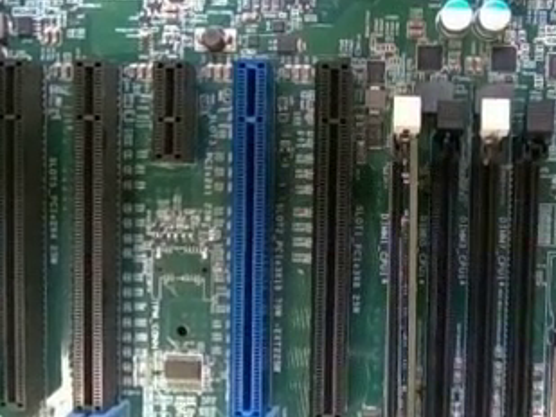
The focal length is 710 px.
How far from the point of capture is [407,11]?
0.180 metres

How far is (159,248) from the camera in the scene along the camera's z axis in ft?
0.628

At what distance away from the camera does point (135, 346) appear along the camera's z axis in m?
0.193

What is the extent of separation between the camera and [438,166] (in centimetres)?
17.5

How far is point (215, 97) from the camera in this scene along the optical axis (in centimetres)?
18.9

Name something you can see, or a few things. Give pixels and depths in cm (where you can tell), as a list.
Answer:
- white latch (405, 114): 16.3 cm
- ram (412, 313)

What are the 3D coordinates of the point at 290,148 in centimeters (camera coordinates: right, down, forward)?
(0.4, -1.6, 18.6)

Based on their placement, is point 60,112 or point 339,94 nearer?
point 339,94

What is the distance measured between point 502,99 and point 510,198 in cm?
2.5

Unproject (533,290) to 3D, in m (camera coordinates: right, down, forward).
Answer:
(0.065, 0.021, 0.175)

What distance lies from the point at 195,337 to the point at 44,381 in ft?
0.140

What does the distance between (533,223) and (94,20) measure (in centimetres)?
12.6

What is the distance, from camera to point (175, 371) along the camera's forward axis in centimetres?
19.1

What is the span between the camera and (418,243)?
0.585 ft

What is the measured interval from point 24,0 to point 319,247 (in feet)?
0.334

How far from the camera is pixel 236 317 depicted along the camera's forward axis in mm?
180
